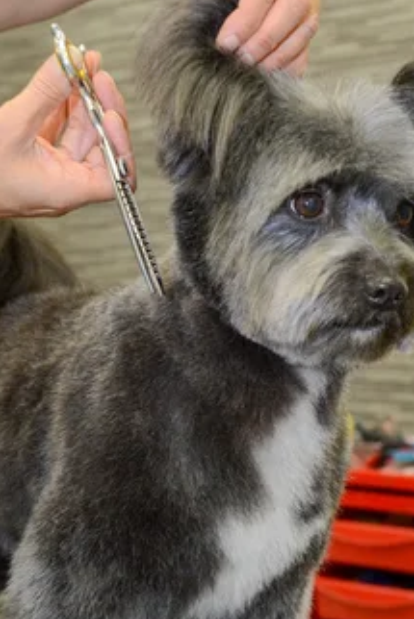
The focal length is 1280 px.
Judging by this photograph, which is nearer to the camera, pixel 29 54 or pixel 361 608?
pixel 361 608

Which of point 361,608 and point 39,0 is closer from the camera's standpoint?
point 39,0

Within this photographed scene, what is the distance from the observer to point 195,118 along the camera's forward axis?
1120 millimetres

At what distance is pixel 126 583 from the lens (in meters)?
1.12

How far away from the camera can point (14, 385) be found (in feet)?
4.54

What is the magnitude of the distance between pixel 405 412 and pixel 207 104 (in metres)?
2.05

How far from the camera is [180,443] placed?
1124 mm

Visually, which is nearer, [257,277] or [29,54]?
[257,277]

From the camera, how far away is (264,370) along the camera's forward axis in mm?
1174

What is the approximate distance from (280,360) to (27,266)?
54 cm

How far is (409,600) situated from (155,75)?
4.83 feet

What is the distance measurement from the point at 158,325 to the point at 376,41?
206 cm

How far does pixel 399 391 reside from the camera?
10.0ft

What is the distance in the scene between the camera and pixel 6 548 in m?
1.46

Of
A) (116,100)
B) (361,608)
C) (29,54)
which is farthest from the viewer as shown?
(29,54)

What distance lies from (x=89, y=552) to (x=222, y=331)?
0.76ft

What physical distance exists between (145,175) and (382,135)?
2299 millimetres

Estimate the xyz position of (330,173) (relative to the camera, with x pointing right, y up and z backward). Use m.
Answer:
(0.12, 0.13, -1.20)

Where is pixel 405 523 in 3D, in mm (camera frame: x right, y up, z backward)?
(366, -397, -2387)

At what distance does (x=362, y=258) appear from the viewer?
47.1 inches

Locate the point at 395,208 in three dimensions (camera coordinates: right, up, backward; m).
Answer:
(0.18, 0.10, -1.26)

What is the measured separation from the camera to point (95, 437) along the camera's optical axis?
3.78 feet

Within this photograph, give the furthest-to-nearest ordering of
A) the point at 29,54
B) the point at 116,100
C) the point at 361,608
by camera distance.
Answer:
the point at 29,54 → the point at 361,608 → the point at 116,100
